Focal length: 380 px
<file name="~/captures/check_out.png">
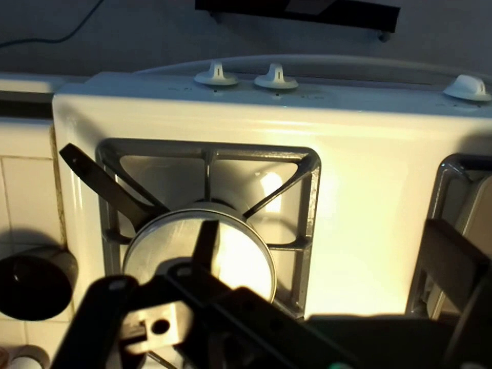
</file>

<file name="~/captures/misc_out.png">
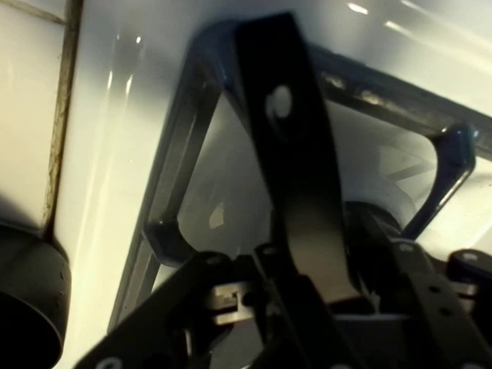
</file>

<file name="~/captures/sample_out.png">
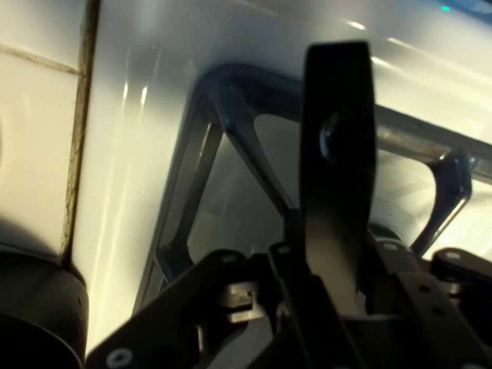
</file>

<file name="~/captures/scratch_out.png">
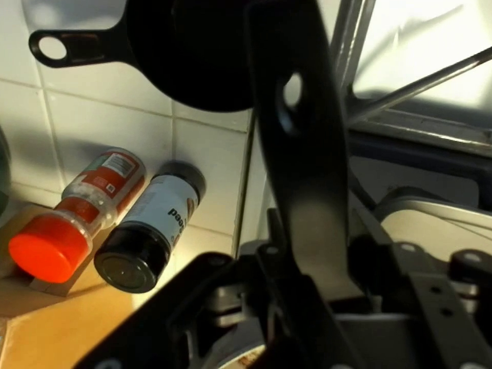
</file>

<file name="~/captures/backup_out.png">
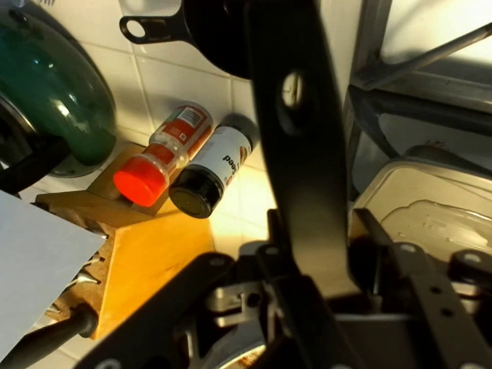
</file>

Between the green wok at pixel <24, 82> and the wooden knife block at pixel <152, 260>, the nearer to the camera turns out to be the green wok.
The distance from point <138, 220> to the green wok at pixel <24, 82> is 17.7 cm.
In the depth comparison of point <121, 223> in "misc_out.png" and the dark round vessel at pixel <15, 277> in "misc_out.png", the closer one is the dark round vessel at pixel <15, 277> in "misc_out.png".
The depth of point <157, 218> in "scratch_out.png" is 26.5 cm.
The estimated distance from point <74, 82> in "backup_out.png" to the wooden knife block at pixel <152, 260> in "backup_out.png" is 21.7 cm.
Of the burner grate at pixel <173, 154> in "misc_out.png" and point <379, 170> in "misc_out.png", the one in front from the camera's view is the burner grate at pixel <173, 154> in "misc_out.png".
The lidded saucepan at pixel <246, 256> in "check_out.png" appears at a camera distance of 37.3 cm.
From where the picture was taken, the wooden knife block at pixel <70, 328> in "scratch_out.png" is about 33.5 cm away.
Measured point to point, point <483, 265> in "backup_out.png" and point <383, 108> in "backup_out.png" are 22.2 cm apart.
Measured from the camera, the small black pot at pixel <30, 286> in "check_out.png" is 47.2 cm away.
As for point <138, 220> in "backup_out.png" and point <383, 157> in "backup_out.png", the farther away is point <138, 220> in "backup_out.png".
